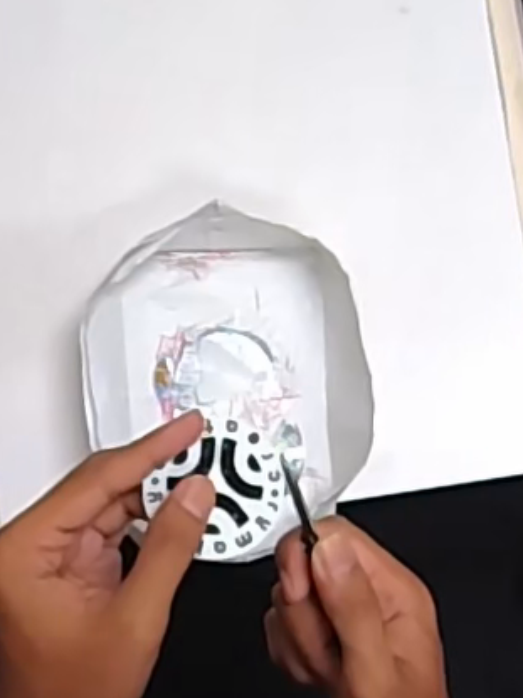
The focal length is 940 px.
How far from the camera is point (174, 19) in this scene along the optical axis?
24.36 inches

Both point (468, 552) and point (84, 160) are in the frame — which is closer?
point (84, 160)

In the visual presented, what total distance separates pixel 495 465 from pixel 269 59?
29.2 centimetres

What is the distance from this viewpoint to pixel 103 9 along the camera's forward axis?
2.022 feet

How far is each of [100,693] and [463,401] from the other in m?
0.319

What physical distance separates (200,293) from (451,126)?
7.64 inches

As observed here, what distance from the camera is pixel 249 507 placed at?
38.5 centimetres

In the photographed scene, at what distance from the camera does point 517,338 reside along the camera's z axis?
591 mm

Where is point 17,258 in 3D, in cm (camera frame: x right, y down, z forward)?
(-14.8, -5.3, 57.7)

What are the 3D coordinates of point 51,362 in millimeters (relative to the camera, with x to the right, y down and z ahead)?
(-127, 10, 571)

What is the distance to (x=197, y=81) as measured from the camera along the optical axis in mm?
611

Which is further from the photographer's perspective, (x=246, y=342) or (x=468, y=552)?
(x=468, y=552)

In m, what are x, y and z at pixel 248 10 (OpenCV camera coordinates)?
(-0.008, -0.211, 0.623)

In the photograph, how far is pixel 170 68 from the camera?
0.612m

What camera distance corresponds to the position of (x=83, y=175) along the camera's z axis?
0.591 meters

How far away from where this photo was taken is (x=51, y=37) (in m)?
0.609

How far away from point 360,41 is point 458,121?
8.1 cm

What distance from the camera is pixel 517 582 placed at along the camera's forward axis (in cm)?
70.0

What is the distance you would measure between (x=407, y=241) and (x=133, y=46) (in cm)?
21.1

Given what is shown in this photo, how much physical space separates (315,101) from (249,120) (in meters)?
0.044
